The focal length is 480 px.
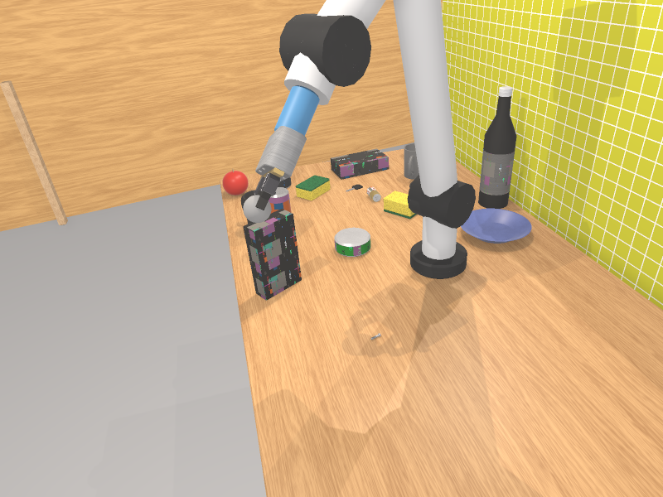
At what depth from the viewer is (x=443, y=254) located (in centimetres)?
100.9

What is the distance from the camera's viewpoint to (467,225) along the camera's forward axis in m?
1.170

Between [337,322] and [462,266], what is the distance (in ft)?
0.987

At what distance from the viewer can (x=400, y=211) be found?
4.126 feet

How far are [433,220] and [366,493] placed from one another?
536mm

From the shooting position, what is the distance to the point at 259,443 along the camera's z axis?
0.702 m

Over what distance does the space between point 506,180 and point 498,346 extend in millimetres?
542

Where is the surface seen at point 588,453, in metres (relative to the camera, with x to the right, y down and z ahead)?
(0.348, 0.277, 0.651)

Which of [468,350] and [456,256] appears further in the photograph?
[456,256]

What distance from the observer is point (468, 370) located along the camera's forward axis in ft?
2.599

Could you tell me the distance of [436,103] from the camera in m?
0.814

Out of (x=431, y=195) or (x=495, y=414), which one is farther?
(x=431, y=195)

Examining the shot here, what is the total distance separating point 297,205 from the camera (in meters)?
1.370

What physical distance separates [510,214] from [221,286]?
1.767 metres

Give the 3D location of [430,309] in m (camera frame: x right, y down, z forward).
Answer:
(0.192, 0.118, 0.933)

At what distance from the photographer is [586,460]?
25.26 inches

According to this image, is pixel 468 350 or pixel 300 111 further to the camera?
pixel 468 350
